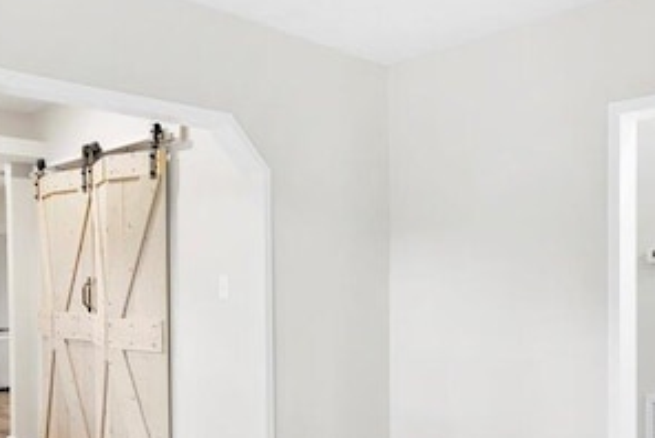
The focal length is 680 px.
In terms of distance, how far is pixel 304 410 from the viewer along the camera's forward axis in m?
3.58

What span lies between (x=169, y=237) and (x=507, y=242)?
1.99 m

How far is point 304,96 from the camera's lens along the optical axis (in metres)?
3.71

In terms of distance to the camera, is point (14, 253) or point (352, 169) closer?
point (352, 169)

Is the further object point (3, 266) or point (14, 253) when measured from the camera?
point (3, 266)

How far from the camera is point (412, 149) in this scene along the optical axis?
401 cm

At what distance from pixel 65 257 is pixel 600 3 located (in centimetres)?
382

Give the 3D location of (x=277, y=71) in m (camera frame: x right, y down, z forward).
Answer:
(-0.25, -0.75, 3.59)

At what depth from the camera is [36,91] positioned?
2678 mm

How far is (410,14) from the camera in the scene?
3.39m

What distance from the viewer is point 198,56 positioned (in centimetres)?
323

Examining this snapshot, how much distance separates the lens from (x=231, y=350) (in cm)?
364

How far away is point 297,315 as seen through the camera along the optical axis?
3590 millimetres

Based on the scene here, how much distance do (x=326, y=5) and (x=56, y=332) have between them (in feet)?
10.6

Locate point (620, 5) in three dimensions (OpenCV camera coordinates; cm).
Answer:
(133, -96, 315)

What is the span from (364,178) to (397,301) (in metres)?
0.76

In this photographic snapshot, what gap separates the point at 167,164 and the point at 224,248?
75 cm

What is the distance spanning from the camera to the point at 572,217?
3.26 meters

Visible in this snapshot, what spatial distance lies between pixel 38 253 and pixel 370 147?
297 cm

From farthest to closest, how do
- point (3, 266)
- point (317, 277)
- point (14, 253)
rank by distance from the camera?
point (3, 266)
point (14, 253)
point (317, 277)

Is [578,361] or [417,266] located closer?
[578,361]

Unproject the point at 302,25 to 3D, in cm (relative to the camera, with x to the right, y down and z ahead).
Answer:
(-13, -97, 355)

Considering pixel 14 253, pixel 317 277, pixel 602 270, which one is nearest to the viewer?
pixel 602 270
